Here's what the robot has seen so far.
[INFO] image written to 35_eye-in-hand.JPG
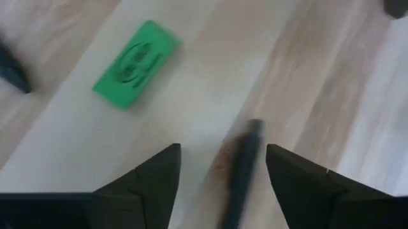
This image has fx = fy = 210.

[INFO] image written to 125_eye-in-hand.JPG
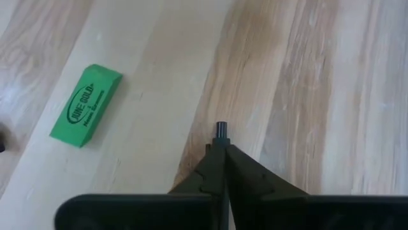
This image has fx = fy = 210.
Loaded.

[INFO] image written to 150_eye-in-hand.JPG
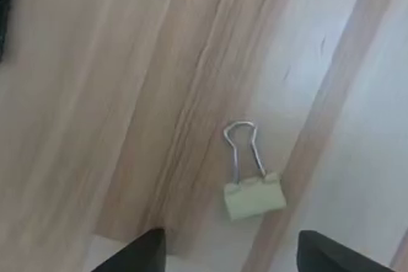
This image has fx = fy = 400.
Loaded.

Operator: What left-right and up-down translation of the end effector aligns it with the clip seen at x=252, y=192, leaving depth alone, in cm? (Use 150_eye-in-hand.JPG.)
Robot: right by 0.5, then up by 1.4
